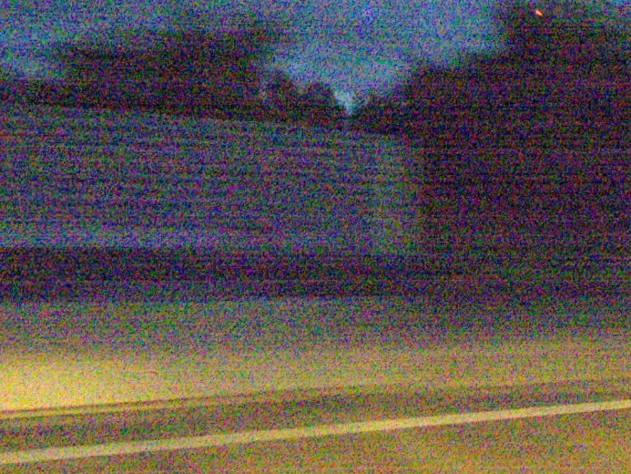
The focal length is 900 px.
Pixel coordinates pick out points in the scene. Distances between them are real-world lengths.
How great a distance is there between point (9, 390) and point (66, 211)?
768 inches

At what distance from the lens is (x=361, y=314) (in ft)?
27.3

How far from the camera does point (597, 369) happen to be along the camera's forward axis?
9062 millimetres

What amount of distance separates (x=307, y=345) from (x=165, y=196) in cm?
1946

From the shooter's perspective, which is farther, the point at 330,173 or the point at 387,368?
the point at 330,173

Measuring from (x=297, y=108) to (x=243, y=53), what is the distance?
281 cm

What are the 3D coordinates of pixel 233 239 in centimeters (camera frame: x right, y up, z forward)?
(-232, -6, 2756)

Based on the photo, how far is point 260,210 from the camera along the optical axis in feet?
91.5

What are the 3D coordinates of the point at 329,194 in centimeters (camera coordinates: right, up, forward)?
(48, 127, 2855)

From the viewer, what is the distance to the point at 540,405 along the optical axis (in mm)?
7798

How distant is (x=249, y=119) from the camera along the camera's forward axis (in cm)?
3352

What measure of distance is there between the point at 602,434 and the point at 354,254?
21006mm

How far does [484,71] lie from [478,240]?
31.4ft

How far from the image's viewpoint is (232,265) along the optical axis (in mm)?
27492

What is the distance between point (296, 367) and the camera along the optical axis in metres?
8.09

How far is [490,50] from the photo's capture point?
39646mm

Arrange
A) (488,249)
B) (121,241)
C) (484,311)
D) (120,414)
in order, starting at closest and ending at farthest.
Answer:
(120,414) < (484,311) < (121,241) < (488,249)

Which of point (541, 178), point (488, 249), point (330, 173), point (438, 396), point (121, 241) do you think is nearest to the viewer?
point (438, 396)

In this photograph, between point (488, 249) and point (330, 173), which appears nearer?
point (330, 173)

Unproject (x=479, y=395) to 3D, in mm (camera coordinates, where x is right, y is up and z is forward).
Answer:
(1517, -1416, 8202)

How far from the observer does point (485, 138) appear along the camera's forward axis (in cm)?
3732

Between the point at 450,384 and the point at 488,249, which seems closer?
the point at 450,384

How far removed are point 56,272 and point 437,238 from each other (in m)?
13.5
